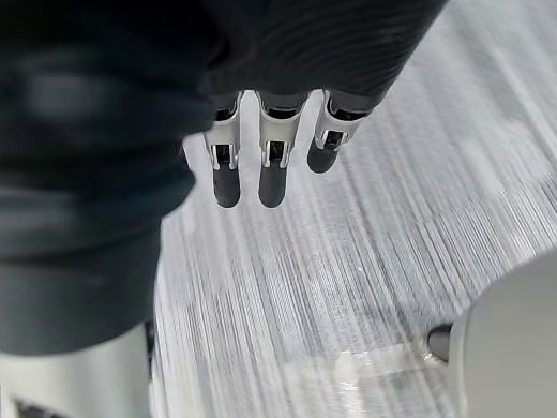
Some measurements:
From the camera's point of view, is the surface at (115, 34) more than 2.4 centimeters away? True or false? True
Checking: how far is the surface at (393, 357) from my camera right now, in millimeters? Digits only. 506
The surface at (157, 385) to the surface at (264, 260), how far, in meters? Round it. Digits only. 0.35
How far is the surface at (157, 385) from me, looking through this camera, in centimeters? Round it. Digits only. 66
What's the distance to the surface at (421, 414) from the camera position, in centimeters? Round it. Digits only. 48
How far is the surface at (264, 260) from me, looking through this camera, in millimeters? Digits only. 621
